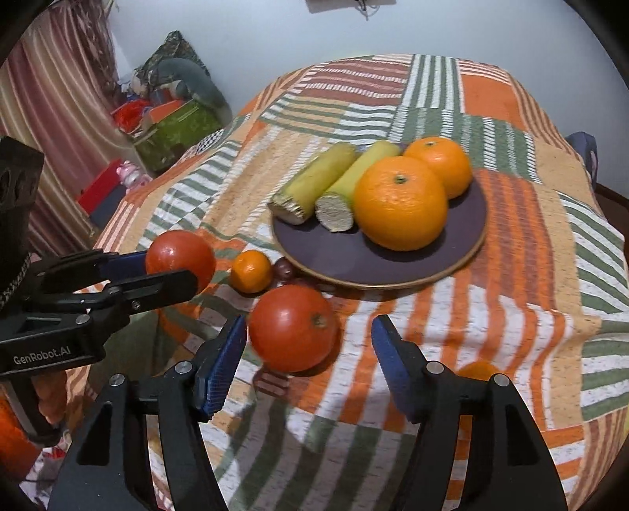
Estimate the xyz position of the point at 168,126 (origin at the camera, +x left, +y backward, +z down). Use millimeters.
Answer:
(802, -1077, -775)

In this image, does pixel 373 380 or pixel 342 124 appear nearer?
pixel 373 380

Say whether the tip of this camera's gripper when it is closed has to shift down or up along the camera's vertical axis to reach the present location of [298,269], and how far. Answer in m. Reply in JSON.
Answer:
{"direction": "up", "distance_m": 0.031}

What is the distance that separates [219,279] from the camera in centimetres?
20.1

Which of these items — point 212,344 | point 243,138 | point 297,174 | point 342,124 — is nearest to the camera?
point 212,344

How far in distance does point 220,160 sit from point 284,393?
0.348 meters

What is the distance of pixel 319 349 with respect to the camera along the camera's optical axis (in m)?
0.119

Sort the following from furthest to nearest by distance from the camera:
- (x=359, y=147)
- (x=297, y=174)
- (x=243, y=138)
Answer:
(x=243, y=138) > (x=359, y=147) > (x=297, y=174)

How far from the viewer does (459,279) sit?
0.435 feet

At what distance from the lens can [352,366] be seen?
0.130m

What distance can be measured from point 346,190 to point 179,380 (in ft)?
0.547

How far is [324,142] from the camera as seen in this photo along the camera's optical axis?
30.0 centimetres

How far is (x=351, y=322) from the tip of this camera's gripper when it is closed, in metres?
0.029

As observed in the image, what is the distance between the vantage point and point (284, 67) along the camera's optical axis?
1001 millimetres

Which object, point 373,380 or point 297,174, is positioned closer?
point 373,380

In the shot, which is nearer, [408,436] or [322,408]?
[408,436]

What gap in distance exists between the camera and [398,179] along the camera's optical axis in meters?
0.138

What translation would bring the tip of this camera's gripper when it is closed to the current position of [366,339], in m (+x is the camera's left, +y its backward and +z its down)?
(-0.033, -0.007, 0.010)

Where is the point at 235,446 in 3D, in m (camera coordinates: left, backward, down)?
(0.043, -0.110, 0.112)

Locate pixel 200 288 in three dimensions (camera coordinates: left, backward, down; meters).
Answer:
(0.064, -0.136, 0.017)

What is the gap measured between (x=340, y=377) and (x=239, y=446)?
7.6cm

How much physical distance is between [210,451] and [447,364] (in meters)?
0.153

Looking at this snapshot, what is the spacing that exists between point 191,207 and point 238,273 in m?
0.193

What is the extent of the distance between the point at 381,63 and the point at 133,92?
170.5 cm

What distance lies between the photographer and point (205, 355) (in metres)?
0.083

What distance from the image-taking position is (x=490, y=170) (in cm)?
21.2

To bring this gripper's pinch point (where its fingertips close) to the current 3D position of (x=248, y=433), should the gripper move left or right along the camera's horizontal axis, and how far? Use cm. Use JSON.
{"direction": "left", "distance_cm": 3.6}
